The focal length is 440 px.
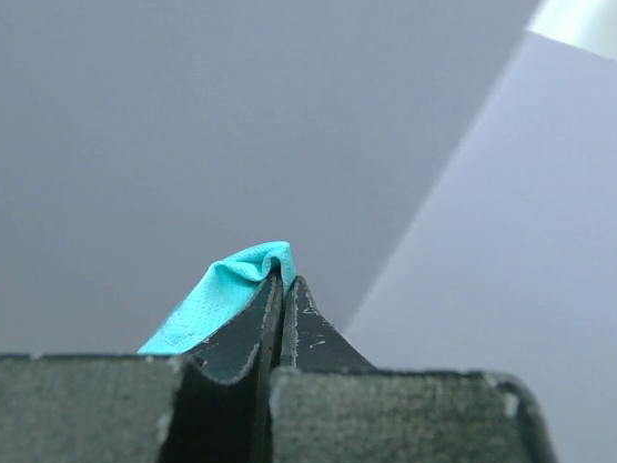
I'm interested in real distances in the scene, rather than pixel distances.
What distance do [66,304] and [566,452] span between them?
814mm

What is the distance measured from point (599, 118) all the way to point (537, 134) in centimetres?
9.8

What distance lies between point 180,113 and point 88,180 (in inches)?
5.35

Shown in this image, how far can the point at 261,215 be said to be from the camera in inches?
27.25

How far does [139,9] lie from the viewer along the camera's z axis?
45.4 centimetres

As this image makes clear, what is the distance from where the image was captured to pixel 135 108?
50.5 centimetres

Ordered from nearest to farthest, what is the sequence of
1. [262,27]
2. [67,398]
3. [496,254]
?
[67,398]
[262,27]
[496,254]

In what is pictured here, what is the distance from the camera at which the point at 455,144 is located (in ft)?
2.897

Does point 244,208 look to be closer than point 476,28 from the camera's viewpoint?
Yes

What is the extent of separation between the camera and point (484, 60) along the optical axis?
0.796 m

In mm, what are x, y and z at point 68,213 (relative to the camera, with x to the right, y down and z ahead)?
(-288, -21, 516)

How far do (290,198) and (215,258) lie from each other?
15.2 centimetres

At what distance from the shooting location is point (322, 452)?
0.098ft

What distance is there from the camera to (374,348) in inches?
39.61

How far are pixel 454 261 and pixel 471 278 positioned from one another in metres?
0.048

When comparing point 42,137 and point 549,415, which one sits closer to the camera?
point 42,137

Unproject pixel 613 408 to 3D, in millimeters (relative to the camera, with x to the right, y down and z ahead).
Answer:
(479, 277, 677)

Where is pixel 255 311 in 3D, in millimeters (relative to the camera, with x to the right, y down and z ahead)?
(-13, 19, 106)

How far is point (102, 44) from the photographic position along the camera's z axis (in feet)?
1.486

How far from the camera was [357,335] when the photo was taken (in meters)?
1.043

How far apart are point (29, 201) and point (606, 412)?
87.2 centimetres

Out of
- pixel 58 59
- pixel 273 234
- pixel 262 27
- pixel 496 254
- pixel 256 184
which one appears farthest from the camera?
pixel 496 254
